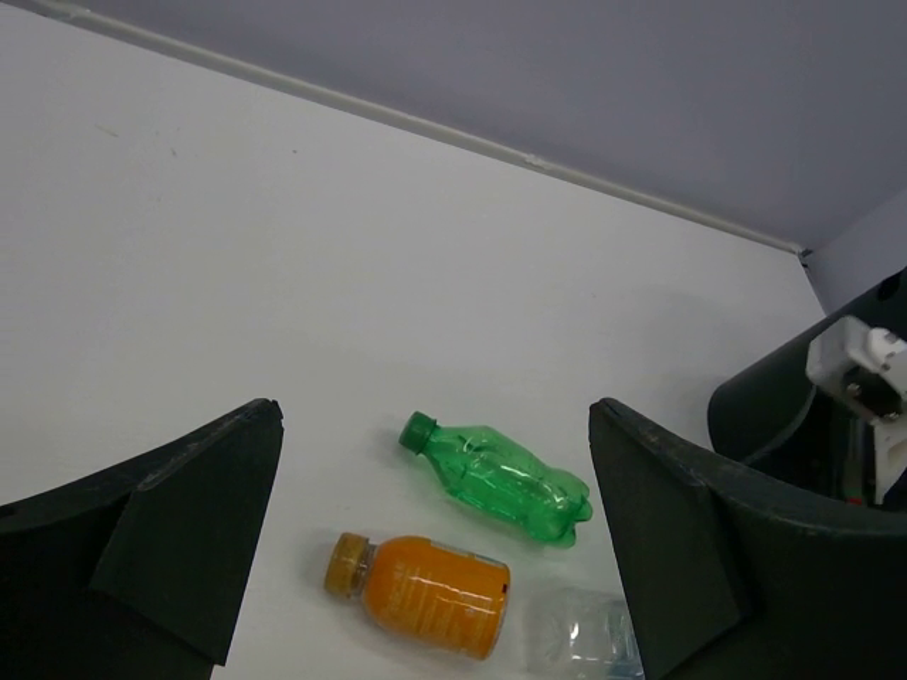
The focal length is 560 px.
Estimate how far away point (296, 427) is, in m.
0.43
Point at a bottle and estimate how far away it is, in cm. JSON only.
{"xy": [486, 471], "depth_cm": 42.6}
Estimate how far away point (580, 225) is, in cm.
71.2
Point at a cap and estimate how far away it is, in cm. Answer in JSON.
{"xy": [420, 425], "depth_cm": 43.1}
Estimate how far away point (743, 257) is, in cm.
84.2
